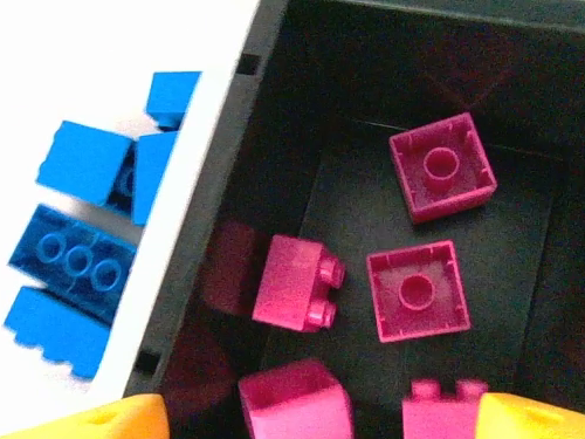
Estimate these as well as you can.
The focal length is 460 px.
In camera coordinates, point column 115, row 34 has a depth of 10.4 inches.
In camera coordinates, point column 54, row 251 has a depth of 8.4 inches.
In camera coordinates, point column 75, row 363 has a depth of 7.1 inches.
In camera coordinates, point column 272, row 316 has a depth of 6.4 inches.
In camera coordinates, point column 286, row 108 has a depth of 6.1 inches.
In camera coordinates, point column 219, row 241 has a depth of 5.3 inches.
